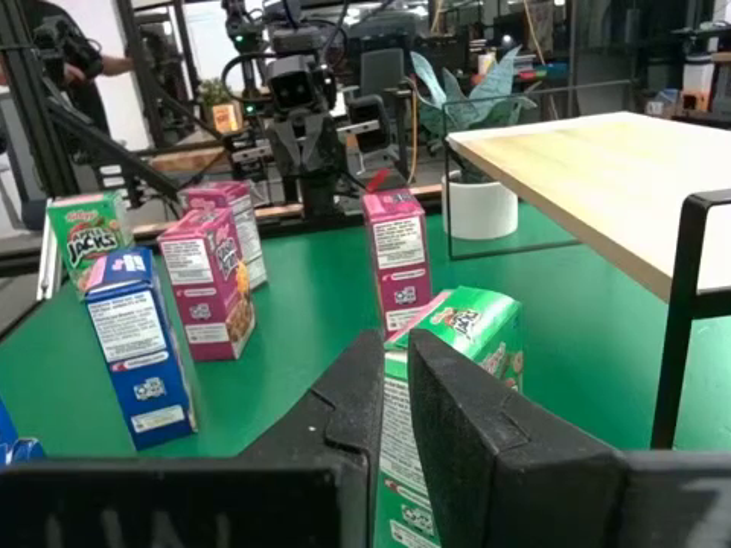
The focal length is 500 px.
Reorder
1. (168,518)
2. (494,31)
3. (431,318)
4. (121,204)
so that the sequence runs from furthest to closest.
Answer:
(494,31), (121,204), (431,318), (168,518)

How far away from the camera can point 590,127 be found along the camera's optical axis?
0.474 m

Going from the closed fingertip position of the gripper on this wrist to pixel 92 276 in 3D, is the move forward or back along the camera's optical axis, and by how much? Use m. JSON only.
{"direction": "forward", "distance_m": 0.210}

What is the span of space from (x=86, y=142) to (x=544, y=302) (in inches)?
25.34

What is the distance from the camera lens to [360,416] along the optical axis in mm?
68

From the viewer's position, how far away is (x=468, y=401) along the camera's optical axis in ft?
0.240

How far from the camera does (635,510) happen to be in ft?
0.119

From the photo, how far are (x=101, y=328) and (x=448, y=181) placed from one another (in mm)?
428

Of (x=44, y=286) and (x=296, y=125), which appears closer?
(x=296, y=125)

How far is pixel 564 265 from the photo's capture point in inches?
21.51

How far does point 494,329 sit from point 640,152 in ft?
0.735

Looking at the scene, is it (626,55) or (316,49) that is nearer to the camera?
(316,49)

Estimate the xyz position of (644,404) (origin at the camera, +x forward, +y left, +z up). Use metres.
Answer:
(0.333, -0.186, -0.087)

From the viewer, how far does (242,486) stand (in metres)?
0.035

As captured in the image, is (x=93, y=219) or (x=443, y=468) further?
(x=93, y=219)

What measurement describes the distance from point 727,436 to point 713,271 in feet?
0.643

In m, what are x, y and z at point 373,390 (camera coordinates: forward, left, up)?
(0.077, -0.001, -0.018)

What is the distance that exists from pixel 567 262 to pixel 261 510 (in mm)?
568

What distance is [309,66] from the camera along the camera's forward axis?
0.538 meters

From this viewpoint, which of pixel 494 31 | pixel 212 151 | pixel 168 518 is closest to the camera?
pixel 168 518

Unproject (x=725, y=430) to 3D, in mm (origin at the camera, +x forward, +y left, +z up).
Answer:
(309, -223, -97)

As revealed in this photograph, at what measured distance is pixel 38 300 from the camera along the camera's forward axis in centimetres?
63.0

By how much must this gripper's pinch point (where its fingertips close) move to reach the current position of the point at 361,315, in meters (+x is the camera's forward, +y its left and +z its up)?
(0.380, 0.013, -0.023)

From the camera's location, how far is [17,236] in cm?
319.9

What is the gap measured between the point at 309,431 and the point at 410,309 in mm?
351

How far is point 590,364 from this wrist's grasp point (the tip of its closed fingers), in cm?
31.8

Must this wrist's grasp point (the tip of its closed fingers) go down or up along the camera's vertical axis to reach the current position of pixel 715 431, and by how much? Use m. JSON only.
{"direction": "down", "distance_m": 0.080}
